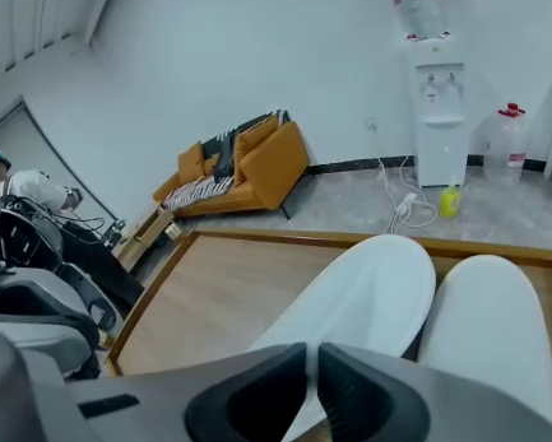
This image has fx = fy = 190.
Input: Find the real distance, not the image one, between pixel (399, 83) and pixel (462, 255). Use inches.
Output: Approximately 51.9 in.
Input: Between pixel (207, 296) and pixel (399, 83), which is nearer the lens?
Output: Pixel (207, 296).
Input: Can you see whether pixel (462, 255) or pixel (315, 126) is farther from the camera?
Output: Pixel (315, 126).
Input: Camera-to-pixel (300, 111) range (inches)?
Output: Approximately 54.8 in.
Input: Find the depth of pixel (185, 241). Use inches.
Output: Approximately 14.2 in.
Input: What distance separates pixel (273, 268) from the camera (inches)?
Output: Approximately 8.9 in.
